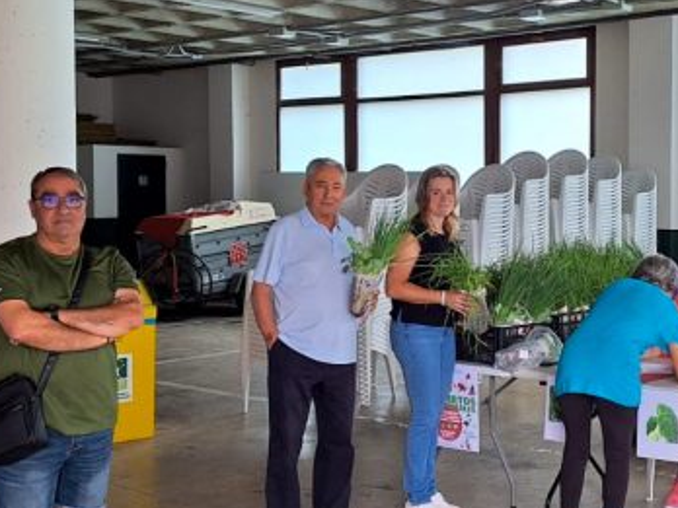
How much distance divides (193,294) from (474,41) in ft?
13.9

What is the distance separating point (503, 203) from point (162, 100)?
9740 millimetres

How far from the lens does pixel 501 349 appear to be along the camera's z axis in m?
5.04

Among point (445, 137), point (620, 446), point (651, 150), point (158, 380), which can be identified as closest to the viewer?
point (620, 446)

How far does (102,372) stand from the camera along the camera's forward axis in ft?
10.7

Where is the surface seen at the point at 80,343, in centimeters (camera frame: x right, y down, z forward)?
(-68, 24, 316)

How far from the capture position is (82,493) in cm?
334

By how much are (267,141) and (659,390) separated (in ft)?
37.4

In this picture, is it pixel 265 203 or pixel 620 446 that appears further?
pixel 265 203

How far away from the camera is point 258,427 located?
715cm

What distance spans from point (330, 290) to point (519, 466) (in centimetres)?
211

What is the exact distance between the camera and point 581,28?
1167cm

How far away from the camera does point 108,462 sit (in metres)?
3.38

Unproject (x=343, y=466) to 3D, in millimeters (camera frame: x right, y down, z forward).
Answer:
(28, 855, 4638)

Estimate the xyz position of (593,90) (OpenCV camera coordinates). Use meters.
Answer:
(2.68, -1.73, 11.60)

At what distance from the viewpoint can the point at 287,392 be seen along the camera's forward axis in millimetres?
4399

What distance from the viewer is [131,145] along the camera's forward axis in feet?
52.6

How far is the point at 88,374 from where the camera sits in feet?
10.6

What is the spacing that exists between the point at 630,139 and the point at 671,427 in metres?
6.86

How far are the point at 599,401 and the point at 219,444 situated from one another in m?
3.05

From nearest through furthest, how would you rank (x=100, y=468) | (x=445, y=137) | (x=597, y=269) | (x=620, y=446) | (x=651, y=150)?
1. (x=100, y=468)
2. (x=620, y=446)
3. (x=597, y=269)
4. (x=651, y=150)
5. (x=445, y=137)

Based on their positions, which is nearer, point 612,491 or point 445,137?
point 612,491

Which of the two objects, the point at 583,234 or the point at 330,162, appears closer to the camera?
the point at 330,162
